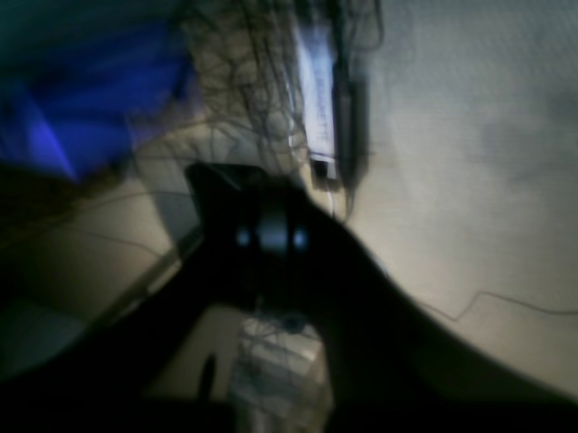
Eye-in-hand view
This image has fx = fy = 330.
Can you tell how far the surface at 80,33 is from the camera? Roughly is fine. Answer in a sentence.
The camera sees the surface at 80,33 at a depth of 16 cm.

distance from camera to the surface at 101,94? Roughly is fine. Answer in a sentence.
The distance from the camera to the surface at 101,94 is 18 cm.

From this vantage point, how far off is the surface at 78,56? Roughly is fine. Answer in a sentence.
The distance between the camera and the surface at 78,56 comes out to 17 cm.

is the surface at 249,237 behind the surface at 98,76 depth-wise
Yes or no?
No

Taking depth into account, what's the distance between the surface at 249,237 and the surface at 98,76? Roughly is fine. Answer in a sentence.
The distance separating the surface at 249,237 and the surface at 98,76 is roughly 15 cm.

